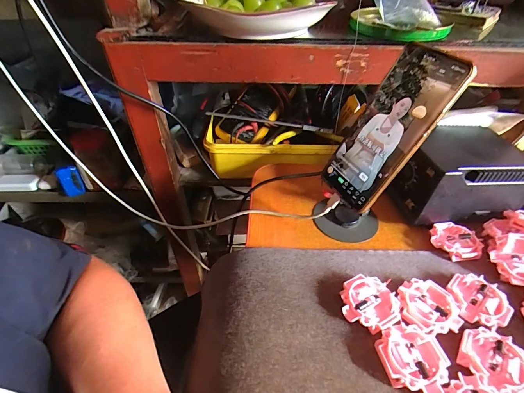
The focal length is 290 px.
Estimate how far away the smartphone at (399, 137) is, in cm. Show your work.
Edges: (453, 56), (344, 203)
Real size across the line of sight ≈ 18.9 cm
Size in pixels = √((453 - 344)² + (203 - 56)²) = 183 px
Distance from the camera = focal length × real size / size in pixels = 290 × 18.9 / 183 = 30.0 cm
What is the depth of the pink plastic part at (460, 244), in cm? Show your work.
Edges: (434, 223), (478, 258)
Real size across the line of sight ≈ 6.6 cm
Size in pixels = √((478 - 434)² + (258 - 223)²) = 56 px
Distance from the camera = focal length × real size / size in pixels = 290 × 6.6 / 56 = 34.2 cm
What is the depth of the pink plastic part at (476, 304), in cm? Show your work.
Edges: (448, 282), (509, 321)
Real size across the line of sight ≈ 7.1 cm
Size in pixels = √((509 - 448)² + (321 - 282)²) = 72 px
Distance from the camera = focal length × real size / size in pixels = 290 × 7.1 / 72 = 28.6 cm
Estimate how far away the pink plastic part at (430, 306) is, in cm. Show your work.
Edges: (398, 287), (460, 327)
Real size across the line of sight ≈ 7.2 cm
Size in pixels = √((460 - 398)² + (327 - 287)²) = 74 px
Distance from the camera = focal length × real size / size in pixels = 290 × 7.2 / 74 = 28.2 cm
